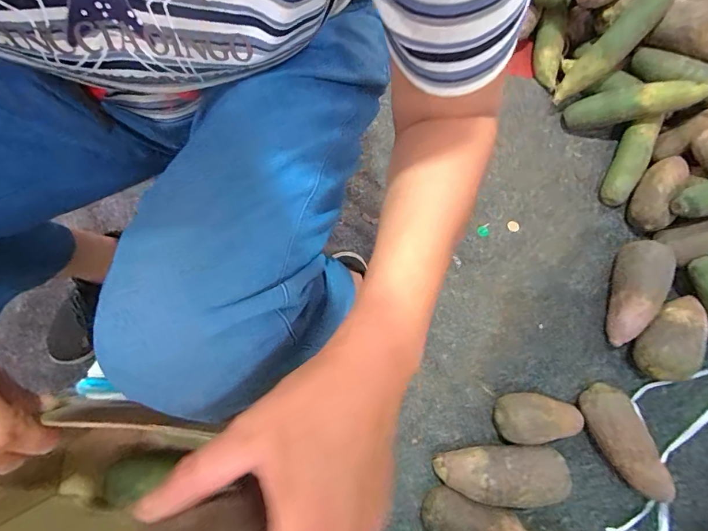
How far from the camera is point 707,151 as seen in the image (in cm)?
62.7

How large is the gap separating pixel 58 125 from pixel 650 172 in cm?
84.9

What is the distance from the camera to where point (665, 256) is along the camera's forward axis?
60.0cm

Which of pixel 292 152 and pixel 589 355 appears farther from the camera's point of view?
pixel 589 355

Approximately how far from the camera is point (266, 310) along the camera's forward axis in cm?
21.1

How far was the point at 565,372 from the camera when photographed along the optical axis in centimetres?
64.2

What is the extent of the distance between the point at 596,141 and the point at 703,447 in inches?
21.19

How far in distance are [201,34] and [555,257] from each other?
64.8 centimetres

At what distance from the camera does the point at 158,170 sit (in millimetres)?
419

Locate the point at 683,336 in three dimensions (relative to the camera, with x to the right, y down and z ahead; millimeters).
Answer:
(492, 106, 587)

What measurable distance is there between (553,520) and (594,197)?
540mm

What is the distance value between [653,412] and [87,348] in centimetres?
90.2

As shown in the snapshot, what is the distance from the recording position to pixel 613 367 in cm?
64.3

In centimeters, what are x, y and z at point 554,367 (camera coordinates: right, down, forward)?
(33.1, 16.9, 64.3)

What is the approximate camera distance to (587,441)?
62.3cm

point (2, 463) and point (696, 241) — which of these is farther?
point (696, 241)

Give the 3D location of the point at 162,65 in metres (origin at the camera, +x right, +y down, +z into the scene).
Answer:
(-0.124, -0.130, 0.241)

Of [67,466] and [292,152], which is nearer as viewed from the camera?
[292,152]

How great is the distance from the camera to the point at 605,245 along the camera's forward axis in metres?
0.679

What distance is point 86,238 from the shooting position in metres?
0.535

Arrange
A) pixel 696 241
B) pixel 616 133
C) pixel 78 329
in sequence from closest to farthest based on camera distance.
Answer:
pixel 78 329
pixel 696 241
pixel 616 133

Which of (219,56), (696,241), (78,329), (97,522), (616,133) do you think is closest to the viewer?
(219,56)

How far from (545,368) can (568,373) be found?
0.036m
